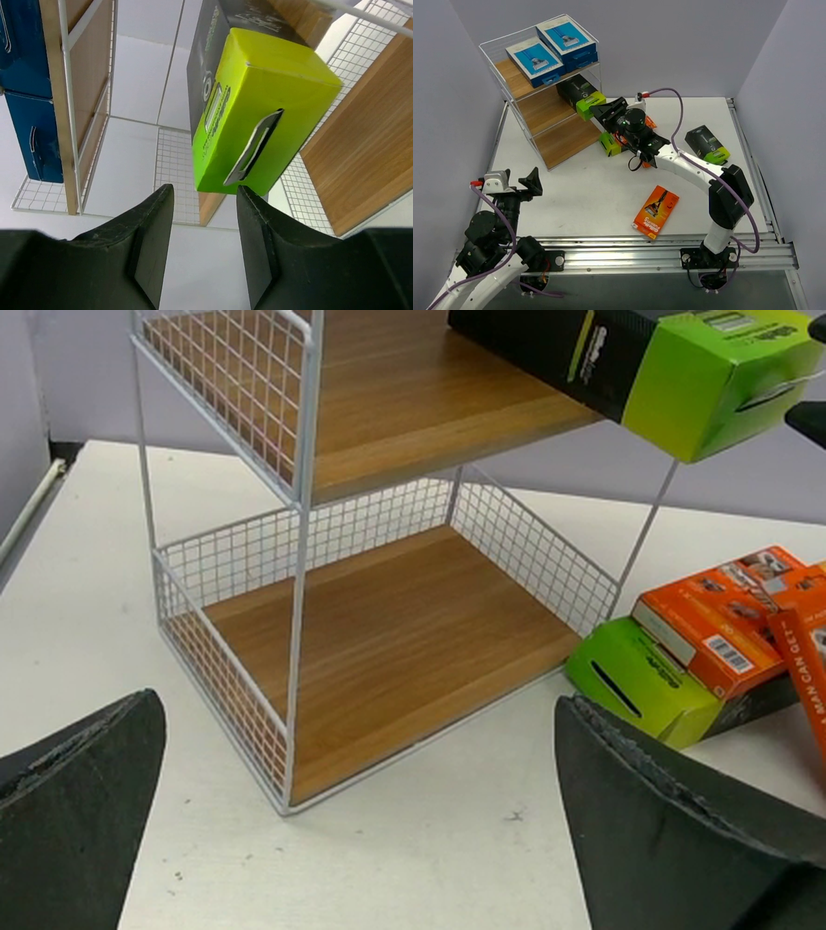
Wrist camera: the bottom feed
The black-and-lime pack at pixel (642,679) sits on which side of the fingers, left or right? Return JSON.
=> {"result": "right"}
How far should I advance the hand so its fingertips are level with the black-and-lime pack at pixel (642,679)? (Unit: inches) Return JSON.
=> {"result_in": 9.0}
